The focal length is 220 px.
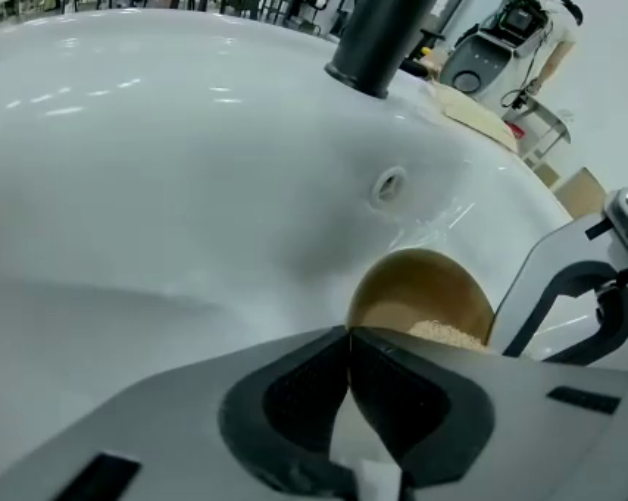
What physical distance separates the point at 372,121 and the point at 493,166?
0.161 metres

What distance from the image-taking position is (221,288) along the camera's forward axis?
0.111 metres

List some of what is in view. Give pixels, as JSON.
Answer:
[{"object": "small brown bowl", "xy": [418, 287]}]

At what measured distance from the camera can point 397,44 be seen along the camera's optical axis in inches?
3.31

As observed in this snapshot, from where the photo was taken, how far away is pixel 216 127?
0.254 feet

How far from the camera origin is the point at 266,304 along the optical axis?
0.125 m

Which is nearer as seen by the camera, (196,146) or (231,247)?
(196,146)

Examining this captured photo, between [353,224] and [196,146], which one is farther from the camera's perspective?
[353,224]

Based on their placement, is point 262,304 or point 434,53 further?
point 434,53

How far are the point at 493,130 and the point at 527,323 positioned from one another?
0.818 ft

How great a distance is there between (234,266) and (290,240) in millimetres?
31

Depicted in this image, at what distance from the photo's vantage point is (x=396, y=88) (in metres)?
0.138

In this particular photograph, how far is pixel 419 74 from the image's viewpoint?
3.775 ft

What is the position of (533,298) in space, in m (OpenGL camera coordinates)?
(0.108, -0.029, -0.080)

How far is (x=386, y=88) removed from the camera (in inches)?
4.33

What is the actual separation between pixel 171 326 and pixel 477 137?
0.298 metres

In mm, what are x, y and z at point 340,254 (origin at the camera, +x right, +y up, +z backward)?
(16, -3, -136)

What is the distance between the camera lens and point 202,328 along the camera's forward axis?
0.109 meters
